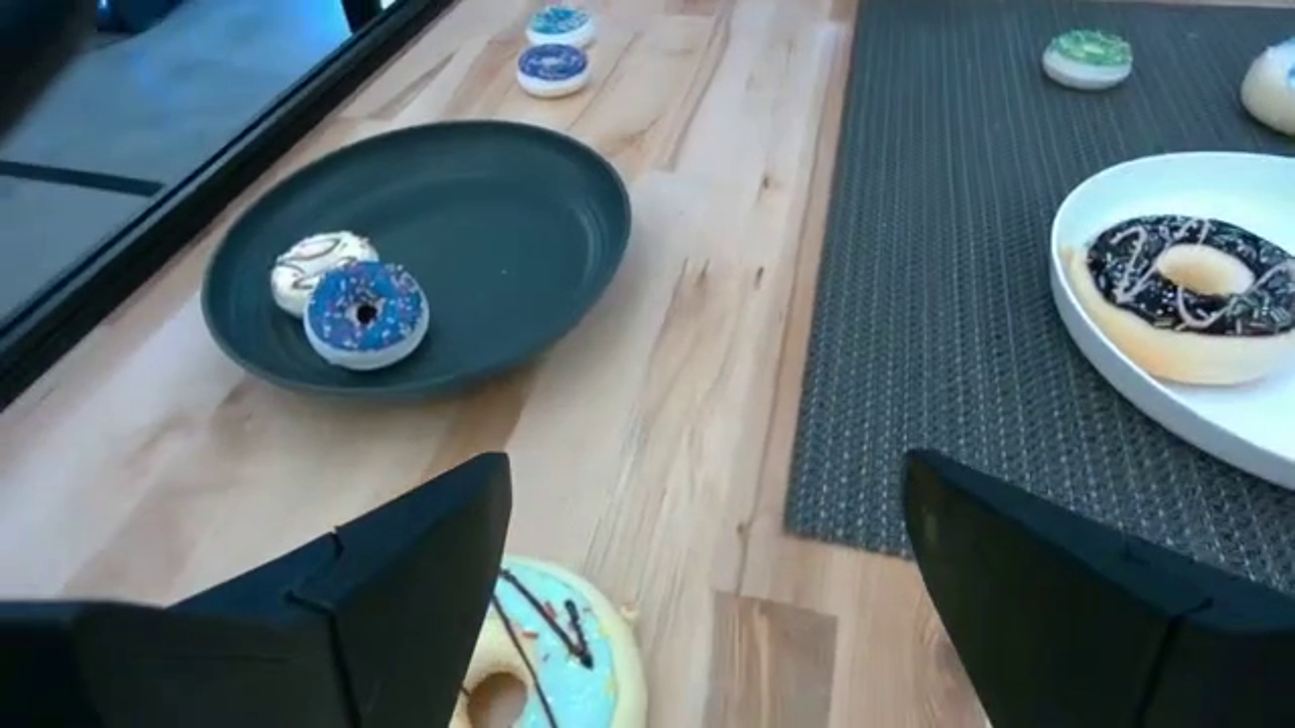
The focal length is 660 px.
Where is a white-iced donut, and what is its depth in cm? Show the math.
Location: (326, 251)
Opposite edges: (273, 298), (358, 236)
Span in pixels = √((358 − 273)² + (298 − 236)²) = 105 px
Physical span ≈ 4.7 cm
Distance from the camera = focal length × physical span ÷ span in pixels = 660 × 4.7 ÷ 105 = 29.5 cm
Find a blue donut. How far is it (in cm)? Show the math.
Location: (367, 310)
Opposite edges: (307, 334), (423, 296)
Span in pixels = √((423 − 307)² + (334 − 296)²) = 122 px
Physical span ≈ 4.7 cm
Distance from the camera = focal length × physical span ÷ span in pixels = 660 × 4.7 ÷ 122 = 25.4 cm
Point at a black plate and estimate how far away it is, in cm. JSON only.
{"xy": [488, 203], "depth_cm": 35.0}
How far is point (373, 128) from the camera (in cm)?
42.4
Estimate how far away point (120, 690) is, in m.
0.04
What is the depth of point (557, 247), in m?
0.32
